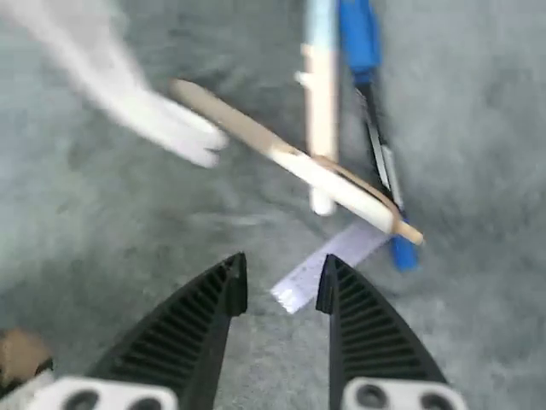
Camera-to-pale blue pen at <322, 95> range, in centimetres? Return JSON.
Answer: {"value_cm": 18}
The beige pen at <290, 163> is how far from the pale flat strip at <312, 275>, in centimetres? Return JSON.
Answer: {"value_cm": 6}
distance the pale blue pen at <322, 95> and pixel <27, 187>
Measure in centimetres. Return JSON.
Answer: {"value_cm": 17}
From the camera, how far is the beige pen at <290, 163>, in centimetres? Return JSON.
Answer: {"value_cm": 18}
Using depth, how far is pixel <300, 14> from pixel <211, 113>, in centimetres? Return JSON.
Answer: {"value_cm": 7}
